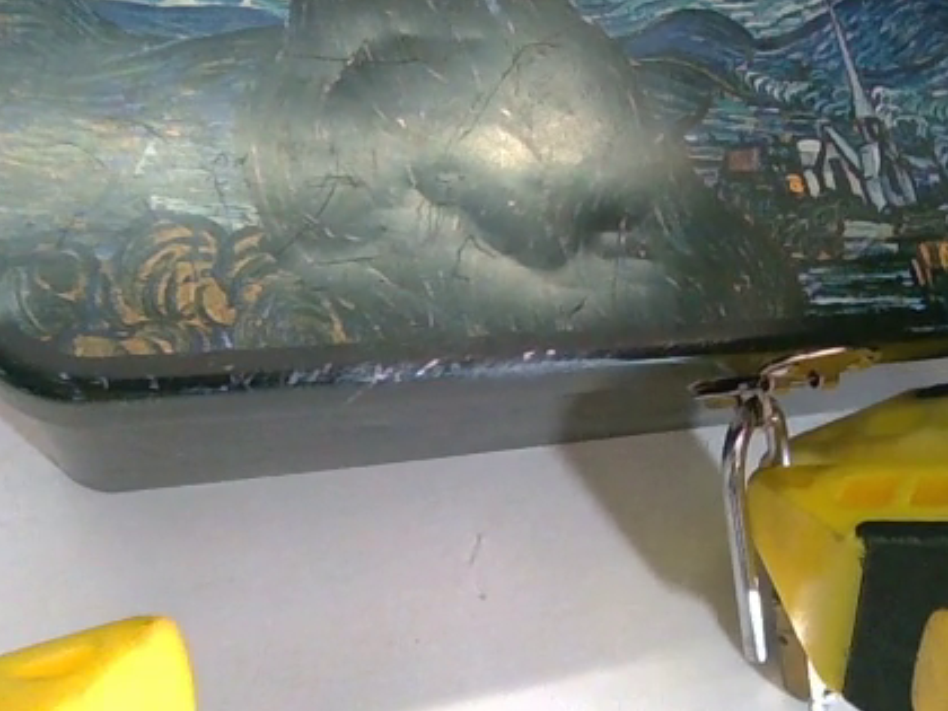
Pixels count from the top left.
Which is more near to the fingers, the padlock at (739, 536) or the small clasp at (791, 373)?
Answer: The small clasp.
